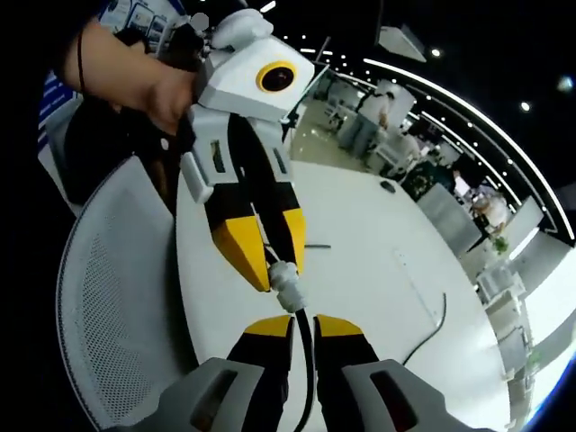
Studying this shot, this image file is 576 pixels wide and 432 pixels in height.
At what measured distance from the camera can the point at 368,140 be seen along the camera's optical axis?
3.171m

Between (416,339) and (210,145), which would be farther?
(416,339)

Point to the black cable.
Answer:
(306, 346)

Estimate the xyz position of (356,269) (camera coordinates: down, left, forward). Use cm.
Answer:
(11.0, -14.5, 43.7)

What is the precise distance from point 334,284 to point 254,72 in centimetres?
38.3

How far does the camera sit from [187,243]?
0.314 metres

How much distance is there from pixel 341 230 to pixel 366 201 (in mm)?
268

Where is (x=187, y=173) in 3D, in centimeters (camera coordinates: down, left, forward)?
(-3.0, 6.5, 9.7)

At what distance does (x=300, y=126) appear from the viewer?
11.806ft

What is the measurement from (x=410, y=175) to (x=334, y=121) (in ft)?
8.931

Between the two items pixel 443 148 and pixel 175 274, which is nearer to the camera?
pixel 175 274

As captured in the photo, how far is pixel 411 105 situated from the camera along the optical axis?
3900mm

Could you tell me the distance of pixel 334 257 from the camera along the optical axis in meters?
0.437

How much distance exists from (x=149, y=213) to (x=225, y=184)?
10.28 inches

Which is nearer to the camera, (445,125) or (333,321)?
(333,321)

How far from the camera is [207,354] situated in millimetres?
204

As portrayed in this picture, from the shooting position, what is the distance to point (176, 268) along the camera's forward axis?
28.3cm

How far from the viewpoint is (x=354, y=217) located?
591 millimetres
